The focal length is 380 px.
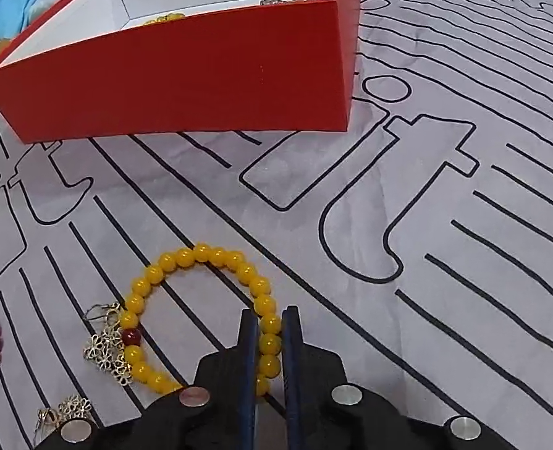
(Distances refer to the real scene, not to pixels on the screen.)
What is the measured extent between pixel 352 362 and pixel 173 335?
0.212 feet

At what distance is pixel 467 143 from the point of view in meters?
0.158

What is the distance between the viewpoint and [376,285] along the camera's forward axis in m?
0.131

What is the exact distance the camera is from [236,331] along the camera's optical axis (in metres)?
0.131

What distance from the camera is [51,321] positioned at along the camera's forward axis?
0.145 m

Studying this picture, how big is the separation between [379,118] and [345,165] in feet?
0.113

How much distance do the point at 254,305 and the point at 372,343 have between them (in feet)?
0.140

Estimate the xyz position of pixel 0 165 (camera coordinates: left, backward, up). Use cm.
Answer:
(19.9, -22.4, 4.3)

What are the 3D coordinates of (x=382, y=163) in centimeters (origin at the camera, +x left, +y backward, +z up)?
(-4.6, -16.0, 2.7)

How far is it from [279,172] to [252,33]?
0.199 feet

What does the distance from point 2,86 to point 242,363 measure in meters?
0.221

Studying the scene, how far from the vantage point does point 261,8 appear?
0.418 ft

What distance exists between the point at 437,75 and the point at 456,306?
133 millimetres

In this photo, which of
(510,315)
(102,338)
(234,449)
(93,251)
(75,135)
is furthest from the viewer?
(75,135)

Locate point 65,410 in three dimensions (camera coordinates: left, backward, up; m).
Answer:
(0.082, -0.121, -0.073)

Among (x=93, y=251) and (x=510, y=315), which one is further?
(x=93, y=251)

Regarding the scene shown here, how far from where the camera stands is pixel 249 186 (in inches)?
6.51

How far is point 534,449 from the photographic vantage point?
86mm

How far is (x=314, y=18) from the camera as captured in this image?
0.420 ft

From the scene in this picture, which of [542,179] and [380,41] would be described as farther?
[380,41]

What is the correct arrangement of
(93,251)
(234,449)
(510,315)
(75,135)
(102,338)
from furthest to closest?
(75,135)
(93,251)
(102,338)
(510,315)
(234,449)

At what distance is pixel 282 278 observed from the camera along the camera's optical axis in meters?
0.139

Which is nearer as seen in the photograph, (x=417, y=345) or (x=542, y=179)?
(x=417, y=345)
